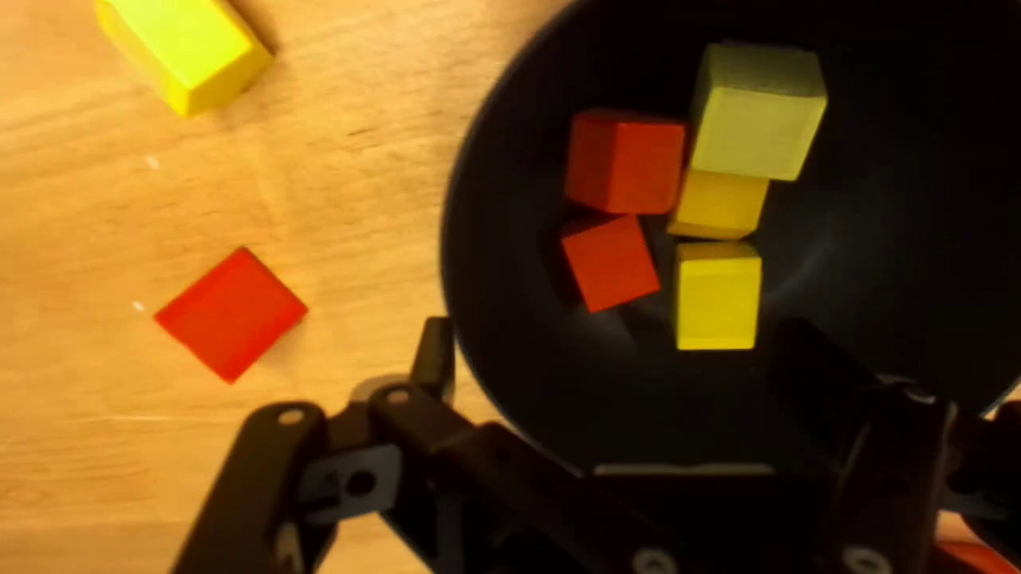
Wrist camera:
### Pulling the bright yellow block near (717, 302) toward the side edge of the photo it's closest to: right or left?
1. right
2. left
1

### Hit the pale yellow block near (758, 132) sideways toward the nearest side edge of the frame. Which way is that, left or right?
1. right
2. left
1

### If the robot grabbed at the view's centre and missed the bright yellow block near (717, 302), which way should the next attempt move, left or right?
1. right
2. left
1

